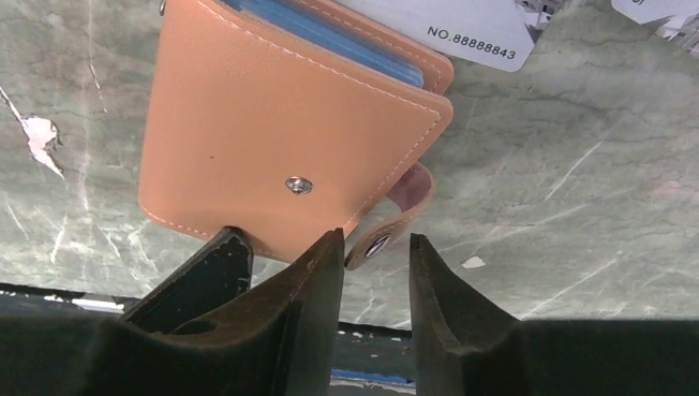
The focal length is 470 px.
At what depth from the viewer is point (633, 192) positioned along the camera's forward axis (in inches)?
6.09

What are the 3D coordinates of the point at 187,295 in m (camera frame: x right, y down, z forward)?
(-0.053, 0.032, 0.161)

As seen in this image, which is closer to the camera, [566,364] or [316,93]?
[566,364]

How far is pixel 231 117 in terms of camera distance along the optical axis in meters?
0.129

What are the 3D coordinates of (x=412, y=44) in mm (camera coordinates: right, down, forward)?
(17, -41, 123)

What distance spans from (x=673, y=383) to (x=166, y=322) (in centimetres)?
15.0

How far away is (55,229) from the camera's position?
0.753ft

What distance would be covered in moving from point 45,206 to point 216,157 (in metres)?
0.119

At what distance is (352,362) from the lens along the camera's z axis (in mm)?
304

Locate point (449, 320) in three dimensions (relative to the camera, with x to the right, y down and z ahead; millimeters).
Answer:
(17, 20, 76)

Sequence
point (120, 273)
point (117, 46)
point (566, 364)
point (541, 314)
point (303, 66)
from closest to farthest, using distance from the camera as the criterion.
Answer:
1. point (566, 364)
2. point (303, 66)
3. point (117, 46)
4. point (541, 314)
5. point (120, 273)

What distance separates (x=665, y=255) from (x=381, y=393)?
218 mm

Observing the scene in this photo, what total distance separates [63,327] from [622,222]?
0.181 meters

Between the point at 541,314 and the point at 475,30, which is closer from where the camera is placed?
the point at 475,30

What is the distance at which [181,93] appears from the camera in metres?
0.127

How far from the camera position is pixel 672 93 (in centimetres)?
12.3

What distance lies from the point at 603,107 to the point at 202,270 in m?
0.140

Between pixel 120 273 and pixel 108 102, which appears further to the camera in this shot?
pixel 120 273

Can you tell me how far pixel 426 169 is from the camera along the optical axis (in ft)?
0.511

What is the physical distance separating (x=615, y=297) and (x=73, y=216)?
9.81 inches

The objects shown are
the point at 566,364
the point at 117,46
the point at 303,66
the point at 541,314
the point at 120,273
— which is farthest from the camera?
the point at 120,273

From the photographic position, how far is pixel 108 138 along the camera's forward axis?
175 mm

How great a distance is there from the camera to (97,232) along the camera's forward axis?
22.7cm
